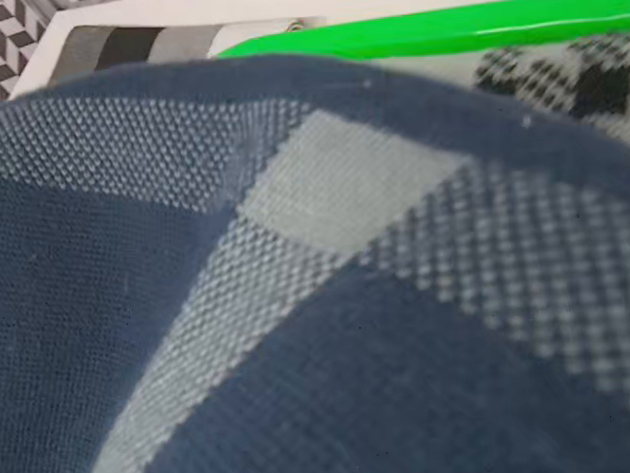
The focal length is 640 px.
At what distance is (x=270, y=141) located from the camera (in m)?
0.126

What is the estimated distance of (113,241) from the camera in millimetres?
142

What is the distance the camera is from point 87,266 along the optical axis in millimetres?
142

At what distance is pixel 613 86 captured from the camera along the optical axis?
0.836 ft

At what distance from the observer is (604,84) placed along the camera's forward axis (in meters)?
0.256

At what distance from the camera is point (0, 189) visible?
144mm

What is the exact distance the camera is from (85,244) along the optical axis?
0.469 feet
